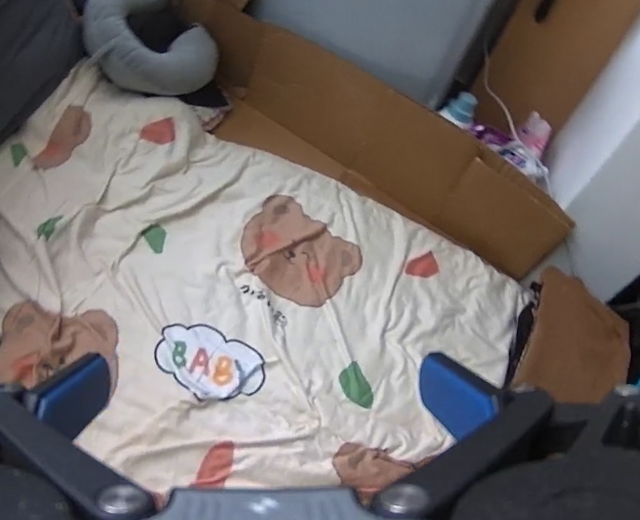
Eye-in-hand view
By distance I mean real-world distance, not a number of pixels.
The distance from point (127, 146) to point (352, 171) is forty-seven centimetres.
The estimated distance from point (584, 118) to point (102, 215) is ninety-nine centimetres.
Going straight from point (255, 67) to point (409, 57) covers thirty-four centimetres.
